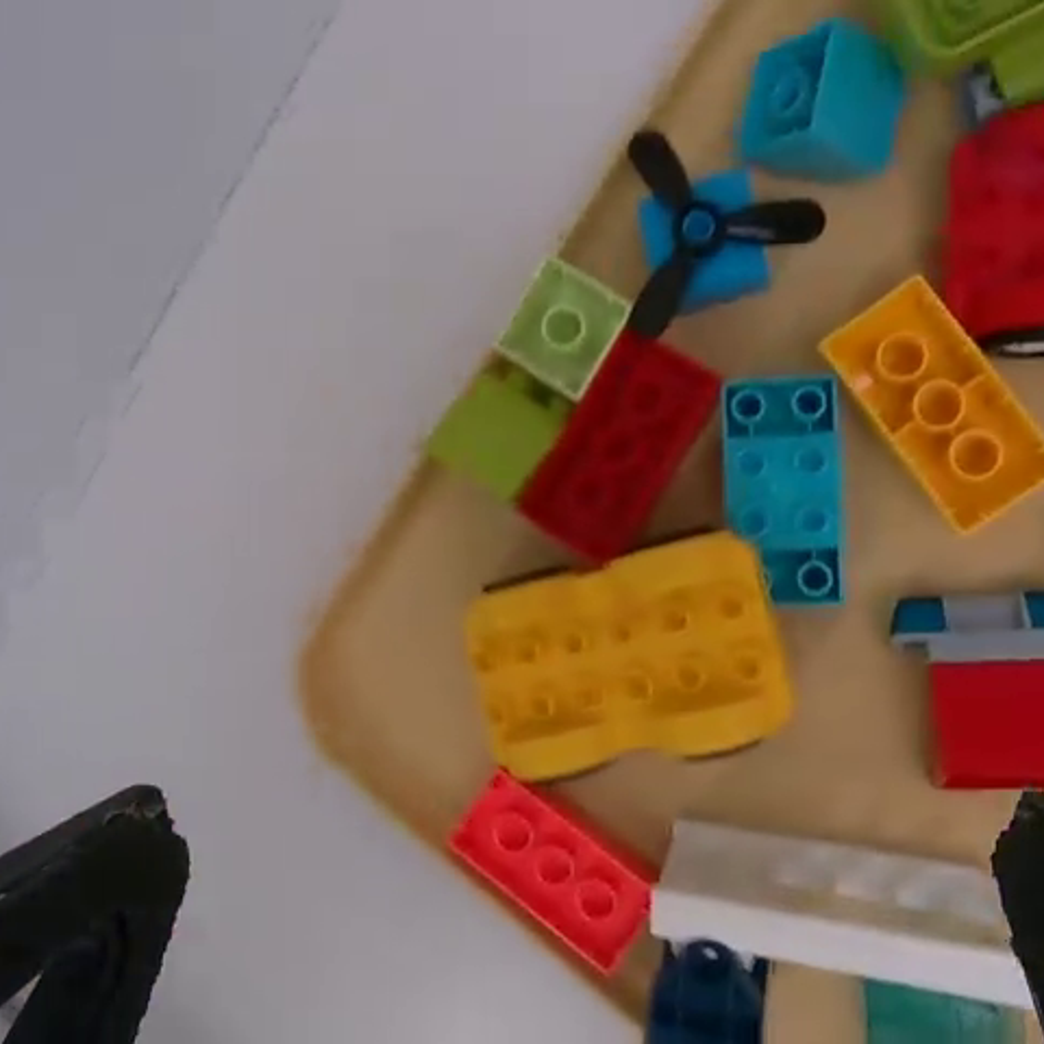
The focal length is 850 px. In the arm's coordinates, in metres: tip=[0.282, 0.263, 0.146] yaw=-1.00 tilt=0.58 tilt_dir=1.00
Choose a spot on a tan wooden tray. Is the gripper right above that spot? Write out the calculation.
Tan wooden tray: at (357, 655)
Spot straight below the gripper: (722, 689)
Offset right in the picture ≈ -0.129 m
Offset up in the picture ≈ 0.004 m
Picture right, in the arm's axes = (cos(yaw), sin(yaw)) = (cos(-1.00), sin(-1.00)) = (0.540, -0.841)
Picture up, in the arm's axes = (-sin(yaw), cos(yaw)) = (0.841, 0.540)
Move = offset right × picture right + offset up × picture up = -0.129 × (0.540, -0.841) + 0.004 × (0.841, 0.540) = (-0.066, 0.111) m
Target = tip + move = (0.282, 0.263) + (-0.066, 0.111) = (0.216, 0.374) m
Distance to move = √((-0.066)² + 0.111²) = 0.129 m
Lined up (within 0.02 m)? 0.129 ≥ 0.02, so no
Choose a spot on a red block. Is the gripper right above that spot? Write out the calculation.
Red block: at (1003, 729)
Spot straight below the gripper: (722, 689)
Offset right in the picture ≈ 0.071 m
Offset up in the picture ≈ -0.010 m
Picture right, in the arm's axes = (cos(yaw), sin(yaw)) = (cos(-1.00), sin(-1.00)) = (0.540, -0.841)
Picture up, in the arm's axes = (-sin(yaw), cos(yaw)) = (0.841, 0.540)
Move = offset right × picture right + offset up × picture up = 0.071 × (0.540, -0.841) + (-0.010) × (0.841, 0.540) = (0.030, -0.065) m
Target = tip + move = (0.282, 0.263) + (0.030, -0.065) = (0.312, 0.198) m
Distance to move = √(0.030² + (-0.065)²) = 0.072 m
Lined up (within 0.02 m)? 0.072 ≥ 0.02, so no
